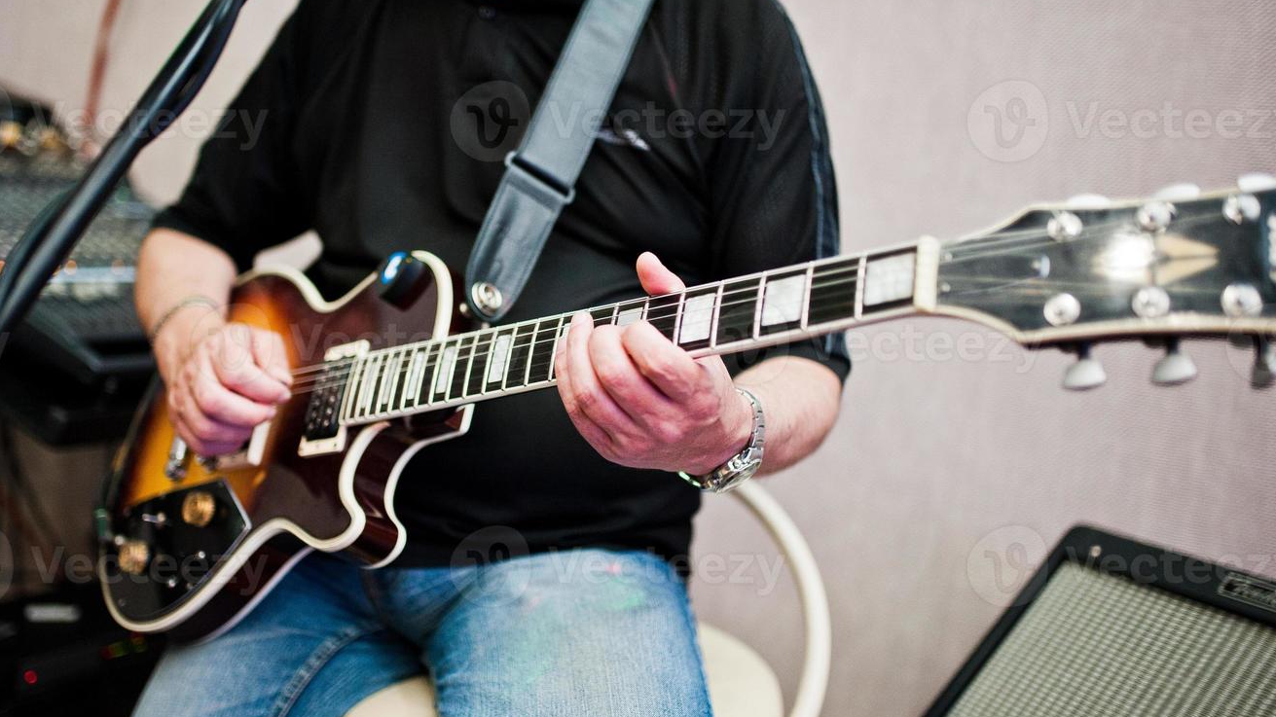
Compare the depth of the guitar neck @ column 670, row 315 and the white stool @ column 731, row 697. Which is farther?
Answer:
the white stool
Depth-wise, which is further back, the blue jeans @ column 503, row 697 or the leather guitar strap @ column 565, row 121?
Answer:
the leather guitar strap
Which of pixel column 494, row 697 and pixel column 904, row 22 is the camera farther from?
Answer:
pixel column 904, row 22
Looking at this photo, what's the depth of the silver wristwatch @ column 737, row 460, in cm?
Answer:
86.9cm
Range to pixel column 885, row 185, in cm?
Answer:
147.4cm
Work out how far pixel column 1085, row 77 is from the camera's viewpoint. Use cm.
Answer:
134.8cm
